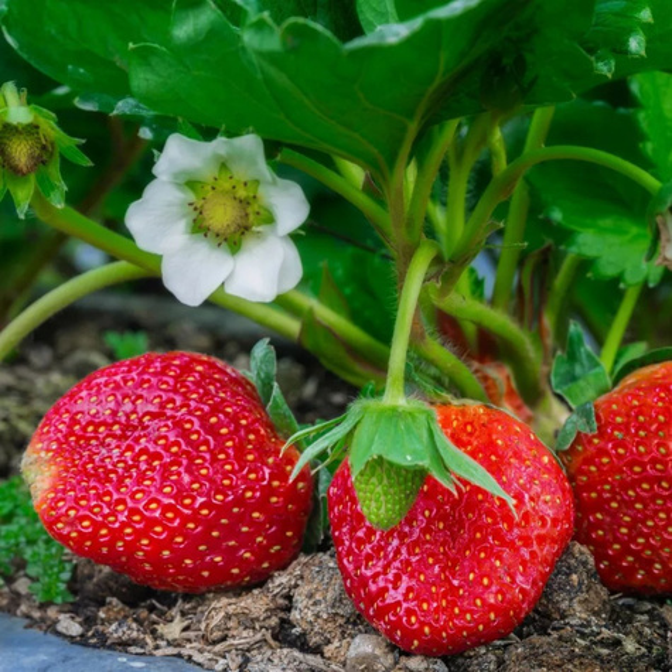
Between the strawberry with green calyx near (170,474) and the point at (532,508), the distance is 53 millimetres.
From the viewpoint of this photo, the strawberry with green calyx near (170,474) is 256 millimetres away.
Measured from the camera, the point at (177,163) is 241 millimetres away.
The camera is separated from the point at (576,570) by 253 millimetres.
The camera's distance to the point at (273,525) comes out to 263 millimetres.
Looking through the camera, the point at (532,508) is about 246 millimetres away.
The distance from the point at (273,525) to the point at (177,163) is 57 millimetres.
